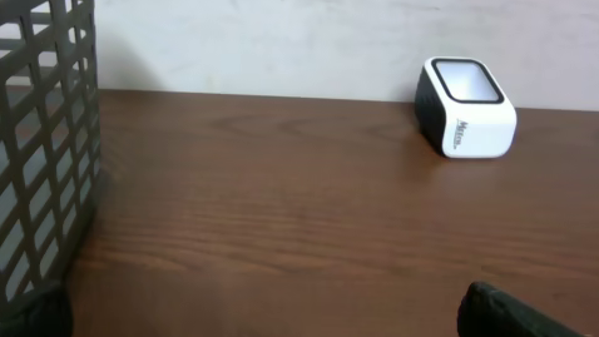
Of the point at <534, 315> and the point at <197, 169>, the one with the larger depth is the point at <197, 169>.
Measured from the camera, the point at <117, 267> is 301 mm away.
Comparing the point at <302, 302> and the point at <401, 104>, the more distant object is the point at <401, 104>.
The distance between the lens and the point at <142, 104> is 541 mm.
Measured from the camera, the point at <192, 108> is 545 mm away.
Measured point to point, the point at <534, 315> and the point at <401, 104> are 577 mm apart.
